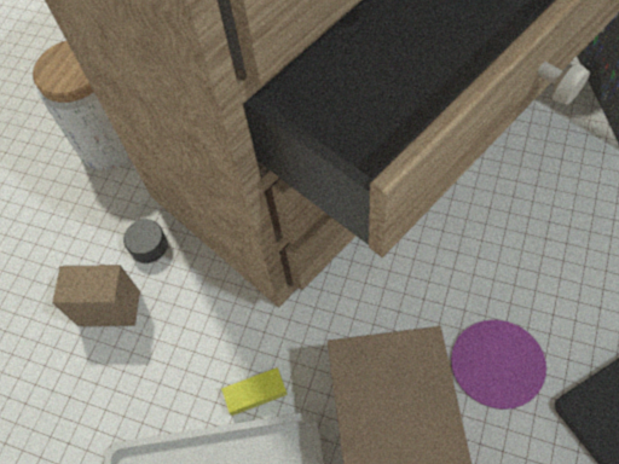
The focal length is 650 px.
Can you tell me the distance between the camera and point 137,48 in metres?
0.420

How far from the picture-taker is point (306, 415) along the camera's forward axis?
606 millimetres

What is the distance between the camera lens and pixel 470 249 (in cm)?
68.9

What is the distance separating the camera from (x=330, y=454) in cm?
60.0

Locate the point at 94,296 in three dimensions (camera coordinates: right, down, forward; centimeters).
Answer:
(-20.6, 6.2, 61.8)

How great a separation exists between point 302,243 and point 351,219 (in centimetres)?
15.7

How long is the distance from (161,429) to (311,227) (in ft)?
0.796

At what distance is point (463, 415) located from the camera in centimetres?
60.9

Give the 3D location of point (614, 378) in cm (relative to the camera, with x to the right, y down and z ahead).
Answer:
(27.7, 13.3, 60.4)

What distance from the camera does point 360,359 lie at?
1.829 feet

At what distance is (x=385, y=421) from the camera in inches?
20.93

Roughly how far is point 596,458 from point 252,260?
349 mm

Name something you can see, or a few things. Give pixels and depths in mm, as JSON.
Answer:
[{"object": "coaster", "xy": [498, 364], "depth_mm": 626}, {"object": "box", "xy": [97, 295], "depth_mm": 618}, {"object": "cylinder", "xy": [145, 241], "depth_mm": 692}, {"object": "jar", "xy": [77, 109], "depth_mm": 667}]

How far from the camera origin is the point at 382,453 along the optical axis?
520 millimetres
